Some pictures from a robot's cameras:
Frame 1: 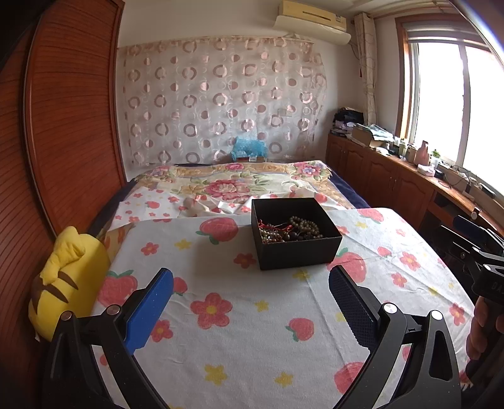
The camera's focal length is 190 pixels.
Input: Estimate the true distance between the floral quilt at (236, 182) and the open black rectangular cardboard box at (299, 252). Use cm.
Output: approx. 101.2 centimeters
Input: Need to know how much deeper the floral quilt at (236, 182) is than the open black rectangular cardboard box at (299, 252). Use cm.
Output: approx. 96.4 centimeters
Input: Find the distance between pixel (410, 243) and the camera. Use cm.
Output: approx. 34.1 centimeters
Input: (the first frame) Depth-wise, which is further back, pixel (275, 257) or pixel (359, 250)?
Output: pixel (359, 250)
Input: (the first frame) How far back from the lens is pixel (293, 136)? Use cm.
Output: approx. 207.2 centimeters
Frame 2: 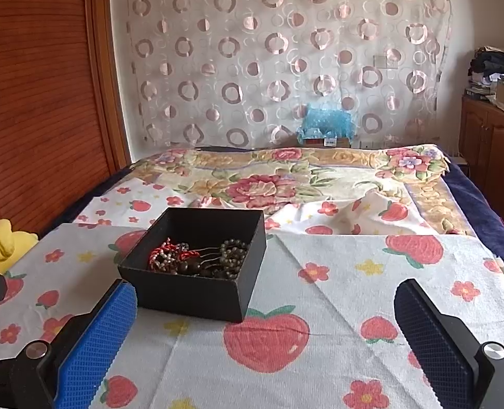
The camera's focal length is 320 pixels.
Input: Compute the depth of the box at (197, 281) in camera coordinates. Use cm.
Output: approx. 28.2 centimeters
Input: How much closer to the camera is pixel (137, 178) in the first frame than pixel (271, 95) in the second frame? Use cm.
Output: 89.2 centimeters
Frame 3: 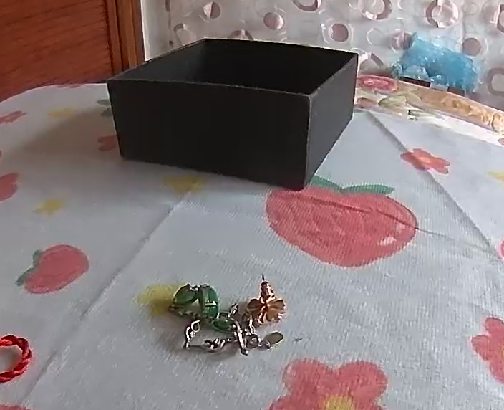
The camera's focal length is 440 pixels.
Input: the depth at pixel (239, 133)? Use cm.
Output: approx. 24.4 centimeters
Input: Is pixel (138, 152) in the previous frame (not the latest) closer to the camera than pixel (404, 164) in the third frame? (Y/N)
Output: N
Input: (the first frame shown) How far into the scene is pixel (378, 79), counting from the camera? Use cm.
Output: approx. 145.4 centimeters
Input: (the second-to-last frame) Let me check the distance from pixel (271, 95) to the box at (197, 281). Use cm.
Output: approx. 197.9 centimeters
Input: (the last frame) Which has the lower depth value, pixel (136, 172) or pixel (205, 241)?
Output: pixel (205, 241)
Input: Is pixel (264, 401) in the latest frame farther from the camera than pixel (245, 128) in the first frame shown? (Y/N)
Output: N
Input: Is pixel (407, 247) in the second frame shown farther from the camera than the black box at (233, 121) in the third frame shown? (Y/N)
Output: Y
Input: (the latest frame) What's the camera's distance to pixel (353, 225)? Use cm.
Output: approx. 22.2 centimeters
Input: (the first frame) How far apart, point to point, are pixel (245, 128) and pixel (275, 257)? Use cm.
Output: approx. 200.3 centimeters
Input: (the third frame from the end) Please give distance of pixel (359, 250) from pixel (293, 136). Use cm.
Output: approx. 201.1 centimeters
